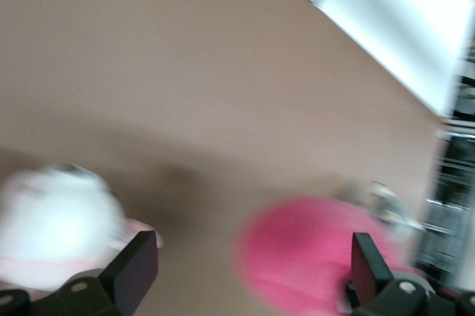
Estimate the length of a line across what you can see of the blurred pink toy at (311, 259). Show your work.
Actual span ≈ 11.9 cm
Edge pixels: (259, 297), (371, 217)
Span in the image = √((371 − 259)² + (297 − 217)²) = 138 px
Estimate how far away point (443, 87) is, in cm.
110.2
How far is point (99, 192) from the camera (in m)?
0.316
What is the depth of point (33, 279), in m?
0.273
